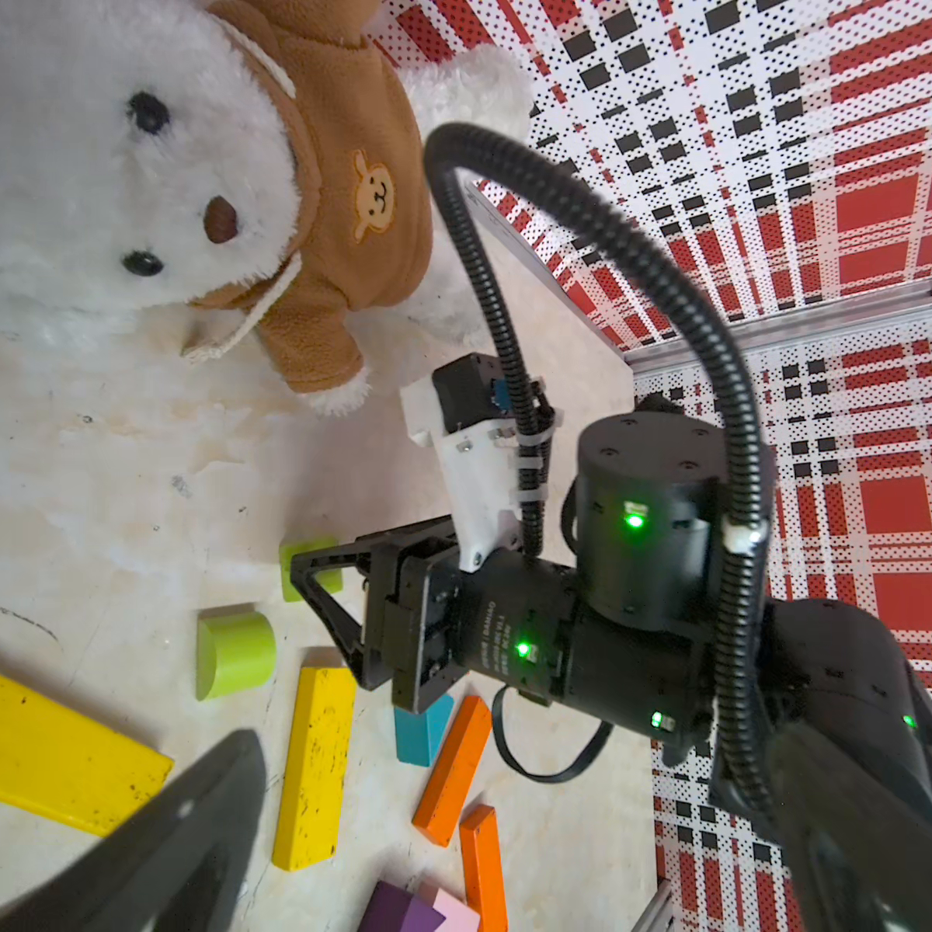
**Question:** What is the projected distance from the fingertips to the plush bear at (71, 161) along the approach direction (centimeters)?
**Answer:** 11.6 cm more.

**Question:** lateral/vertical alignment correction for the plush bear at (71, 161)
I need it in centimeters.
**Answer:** I'd say 13.4 cm to the left and 9.2 cm up.

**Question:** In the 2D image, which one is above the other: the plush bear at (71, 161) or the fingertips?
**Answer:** The plush bear at (71, 161) appears above the fingertips in the 2D image.

